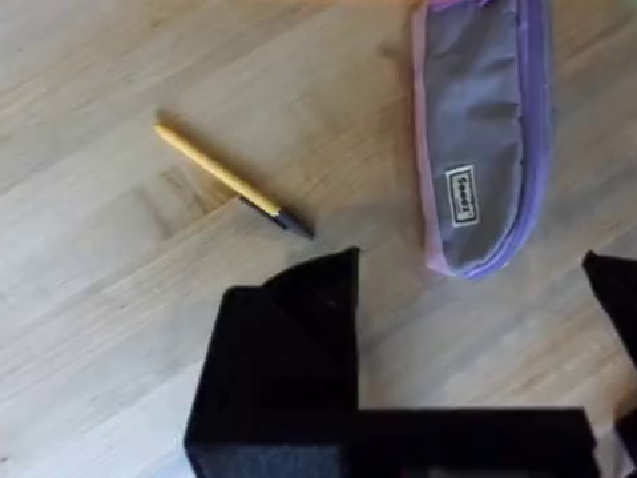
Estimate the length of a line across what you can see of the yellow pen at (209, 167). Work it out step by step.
Actual span ~ 14.4 cm
Opposite edges: (154, 128), (311, 238)
Span in the image = sqrt((311 - 154)**2 + (238 - 128)**2) = 192 px
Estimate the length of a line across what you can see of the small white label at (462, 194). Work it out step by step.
Actual span ~ 4.2 cm
Opposite edges: (458, 166), (467, 225)
Span in the image = sqrt((467 - 458)**2 + (225 - 166)**2) = 60 px
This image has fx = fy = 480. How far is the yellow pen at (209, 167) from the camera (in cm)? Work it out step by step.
Distance from the camera = focal length * actual span / span in the image = 480 * 14.4 / 192 = 36.0 cm
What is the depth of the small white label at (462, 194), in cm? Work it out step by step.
Distance from the camera = focal length * actual span / span in the image = 480 * 4.2 / 60 = 33.6 cm
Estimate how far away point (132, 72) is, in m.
0.374
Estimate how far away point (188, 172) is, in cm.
37.4
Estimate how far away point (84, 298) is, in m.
0.362
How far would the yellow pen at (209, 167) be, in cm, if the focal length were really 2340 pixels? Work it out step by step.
Distance from the camera = focal length * actual span / span in the image = 2340 * 14.4 / 192 = 175.5 cm
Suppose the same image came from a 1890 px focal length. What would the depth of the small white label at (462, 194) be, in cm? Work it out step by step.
Distance from the camera = focal length * actual span / span in the image = 1890 * 4.2 / 60 = 132.3 cm
